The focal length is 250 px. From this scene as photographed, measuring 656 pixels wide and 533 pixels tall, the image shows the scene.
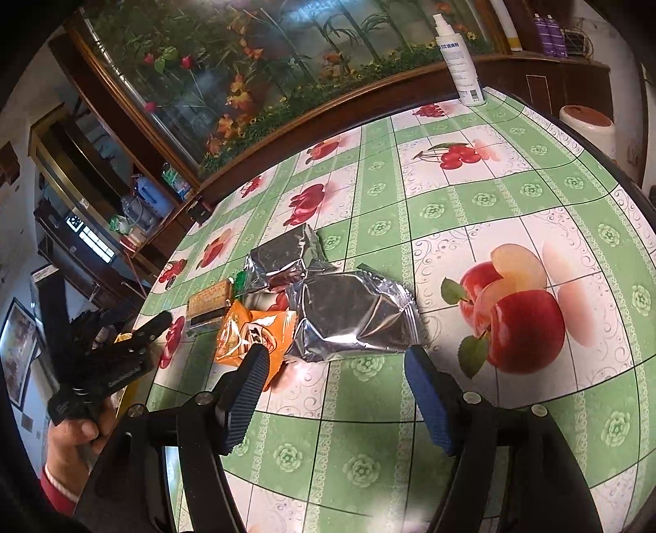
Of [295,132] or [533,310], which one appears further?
[295,132]

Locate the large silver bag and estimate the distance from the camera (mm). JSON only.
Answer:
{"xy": [355, 318], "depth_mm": 155}

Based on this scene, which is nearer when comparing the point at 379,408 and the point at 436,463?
the point at 436,463

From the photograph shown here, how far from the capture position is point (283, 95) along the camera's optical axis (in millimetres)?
951

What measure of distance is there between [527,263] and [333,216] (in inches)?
8.03

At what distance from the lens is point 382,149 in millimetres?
322

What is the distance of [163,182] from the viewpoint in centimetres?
126.8

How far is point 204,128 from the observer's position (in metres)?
1.059

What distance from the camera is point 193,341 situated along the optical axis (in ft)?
0.899

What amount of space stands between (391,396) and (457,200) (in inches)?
6.67

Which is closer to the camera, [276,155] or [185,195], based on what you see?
[276,155]

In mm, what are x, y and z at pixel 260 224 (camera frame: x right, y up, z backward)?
(-112, 88, -365)

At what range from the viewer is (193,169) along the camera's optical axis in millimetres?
1245

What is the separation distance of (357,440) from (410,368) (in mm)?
60

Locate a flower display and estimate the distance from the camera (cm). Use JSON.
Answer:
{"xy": [287, 74], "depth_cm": 85.7}

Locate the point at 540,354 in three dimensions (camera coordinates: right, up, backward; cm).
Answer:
(11.1, -3.9, -9.9)

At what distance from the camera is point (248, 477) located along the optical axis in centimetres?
13.6

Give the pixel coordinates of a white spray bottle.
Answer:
(459, 62)

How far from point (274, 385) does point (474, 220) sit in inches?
7.97

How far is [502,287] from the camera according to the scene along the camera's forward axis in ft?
0.439

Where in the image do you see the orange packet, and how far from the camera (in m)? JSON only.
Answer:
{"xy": [256, 334], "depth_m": 0.196}

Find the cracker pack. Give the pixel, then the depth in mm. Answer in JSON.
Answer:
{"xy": [209, 306], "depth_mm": 249}
